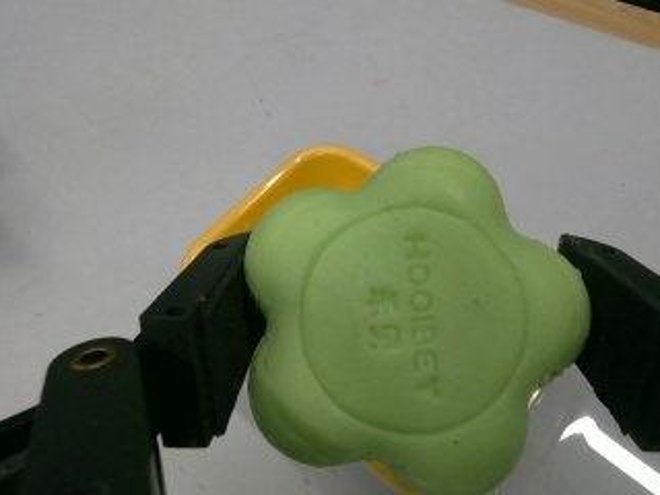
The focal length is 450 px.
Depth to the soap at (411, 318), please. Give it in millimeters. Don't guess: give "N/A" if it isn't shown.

67 mm

